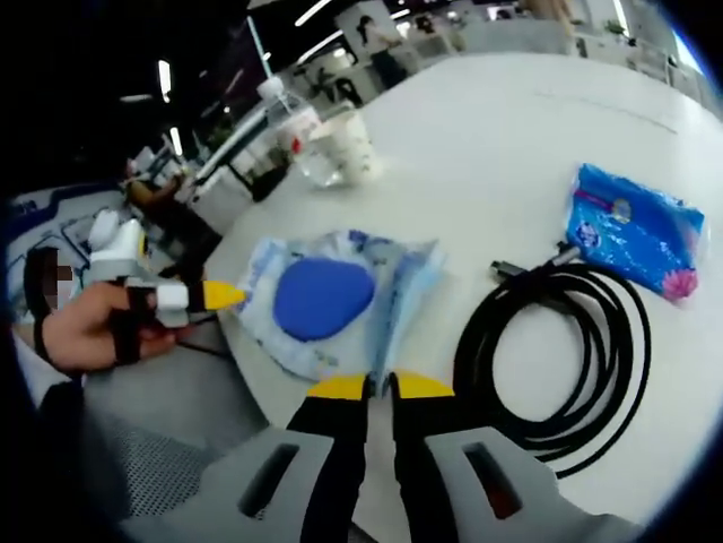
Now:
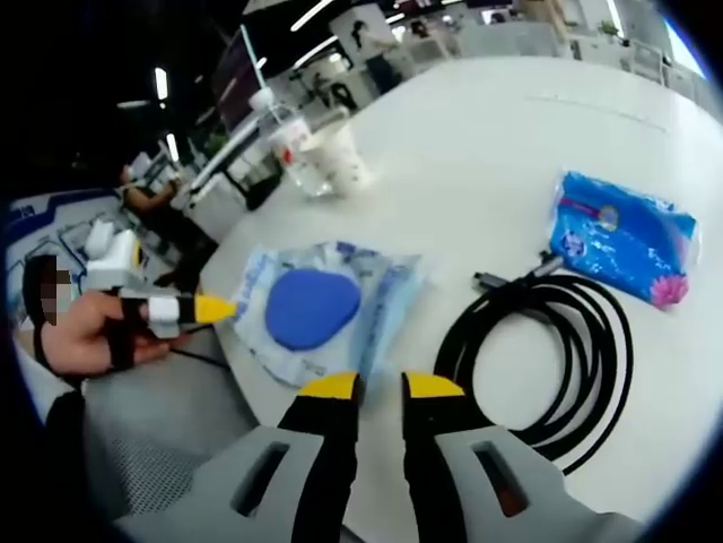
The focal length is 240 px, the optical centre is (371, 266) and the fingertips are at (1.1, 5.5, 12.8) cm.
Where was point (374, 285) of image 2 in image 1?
[389, 273]
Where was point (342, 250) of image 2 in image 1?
[355, 239]
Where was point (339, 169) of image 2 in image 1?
[350, 158]
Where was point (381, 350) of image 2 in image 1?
[398, 338]
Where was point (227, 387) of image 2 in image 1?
[232, 380]
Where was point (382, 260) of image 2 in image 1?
[396, 248]
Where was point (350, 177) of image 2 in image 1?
[361, 166]
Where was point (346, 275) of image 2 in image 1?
[359, 264]
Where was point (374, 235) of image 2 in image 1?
[387, 224]
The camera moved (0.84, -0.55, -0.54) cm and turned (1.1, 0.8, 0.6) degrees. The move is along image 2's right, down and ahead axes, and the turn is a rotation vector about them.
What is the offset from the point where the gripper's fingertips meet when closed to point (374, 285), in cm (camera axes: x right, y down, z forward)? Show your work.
In image 1: (389, 273)
Lens distortion: small
Without the rotation = (389, 273) rotated by (-1.1, -0.8, -0.6) degrees = (386, 277)
Parallax in x = 386 − 374 = 12 px
Pixels from centre = 386 − 371 = 15 px
Depth = (focal length × move right − pixels from centre × move ahead) ÷ parallax = (240 × 0.84 − 15 × (-0.54)) ÷ 12 = (201.6 − (-8.1)) ÷ 12 = 209.7 ÷ 12 = 17.5 cm
Right of the camera = (x − centre x) × depth ÷ focal length = (374 − 371) × 17.5 ÷ 240 = 0.2 cm
Down from the camera = (y − centre y) × depth ÷ focal length = (285 − 266) × 17.5 ÷ 240 = 1.4 cm
Offset = (right, down, depth) − fingertips = (0.2, 1.4, 17.5) − (1.1, 5.5, 12.8) = (-0.9, -4.1, 4.7) cm
Would the fingertips close on that exact spot? no
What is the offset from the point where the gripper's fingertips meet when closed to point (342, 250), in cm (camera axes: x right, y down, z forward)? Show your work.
In image 1: (355, 239)
Lens distortion: small
Without the rotation = (355, 239) rotated by (-1.1, -0.8, -0.6) degrees = (351, 244)
Parallax in x = 351 − 342 = 9 px, too small to triangulate
Depth ≈ 21.5 cm
Right of the camera = (x − centre x) × depth ÷ focal length = (342 − 371) × 21.5 ÷ 240 = -2.6 cm
Down from the camera = (y − centre y) × depth ÷ focal length = (250 − 266) × 21.5 ÷ 240 = -1.4 cm
Offset = (right, down, depth) − fingertips = (-2.6, -1.4, 21.5) − (1.1, 5.5, 12.8) = (-3.7, -6.9, 8.7) cm
Would the fingertips close on that exact spot? no
